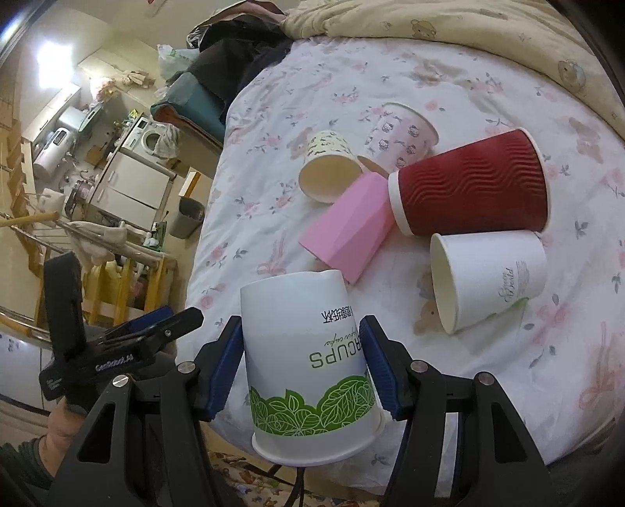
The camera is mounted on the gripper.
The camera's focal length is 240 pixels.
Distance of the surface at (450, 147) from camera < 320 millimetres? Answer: Yes
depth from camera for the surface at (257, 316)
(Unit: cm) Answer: Approximately 9.9 centimetres
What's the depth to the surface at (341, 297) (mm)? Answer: Approximately 106 millimetres
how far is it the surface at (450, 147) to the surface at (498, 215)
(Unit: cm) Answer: Approximately 13.0 centimetres
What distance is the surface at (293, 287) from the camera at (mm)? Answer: Approximately 97 millimetres
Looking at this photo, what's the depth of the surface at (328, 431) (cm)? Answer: Approximately 7.7 centimetres
